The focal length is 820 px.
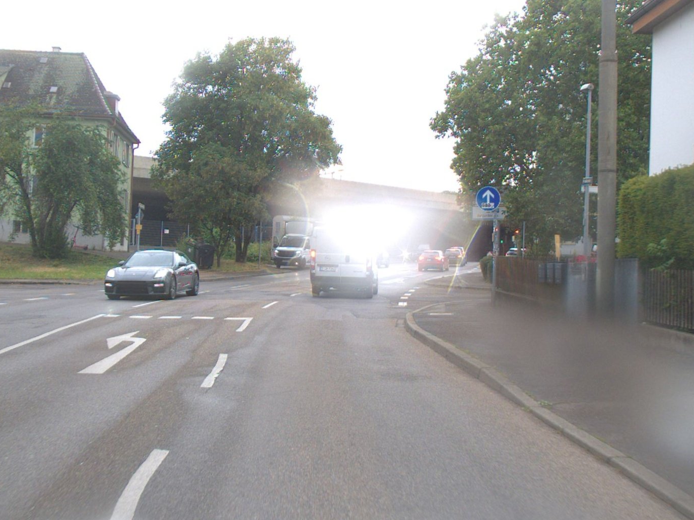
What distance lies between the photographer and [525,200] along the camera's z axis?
37828mm

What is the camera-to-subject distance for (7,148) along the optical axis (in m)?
37.9

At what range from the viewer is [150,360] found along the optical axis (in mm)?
11475

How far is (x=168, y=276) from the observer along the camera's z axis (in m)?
23.9

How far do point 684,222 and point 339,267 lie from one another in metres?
15.7

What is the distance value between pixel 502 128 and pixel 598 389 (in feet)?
105

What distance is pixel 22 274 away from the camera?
3702 centimetres

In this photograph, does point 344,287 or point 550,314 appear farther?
point 344,287

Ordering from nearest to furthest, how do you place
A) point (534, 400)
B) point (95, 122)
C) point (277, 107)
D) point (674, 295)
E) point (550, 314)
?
point (534, 400), point (674, 295), point (550, 314), point (95, 122), point (277, 107)

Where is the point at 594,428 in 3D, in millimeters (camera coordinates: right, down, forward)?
(2165, 1408, 7331)

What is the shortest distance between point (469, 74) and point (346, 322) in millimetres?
26493

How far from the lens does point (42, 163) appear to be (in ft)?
127

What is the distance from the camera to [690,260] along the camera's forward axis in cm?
1132

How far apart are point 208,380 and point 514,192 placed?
30.7 meters

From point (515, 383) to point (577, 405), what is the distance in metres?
1.12

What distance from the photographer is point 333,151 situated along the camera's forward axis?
54.9 m

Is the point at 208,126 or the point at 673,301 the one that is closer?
the point at 673,301

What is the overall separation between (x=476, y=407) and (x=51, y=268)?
114ft

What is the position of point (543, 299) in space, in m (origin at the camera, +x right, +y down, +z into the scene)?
(4.22, 0.82, 17.92)

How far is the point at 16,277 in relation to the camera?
34623 millimetres

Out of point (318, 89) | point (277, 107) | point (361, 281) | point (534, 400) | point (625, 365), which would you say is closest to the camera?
point (534, 400)

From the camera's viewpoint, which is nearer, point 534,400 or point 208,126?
point 534,400

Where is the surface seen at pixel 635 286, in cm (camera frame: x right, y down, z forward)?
(445, 38, 1293)
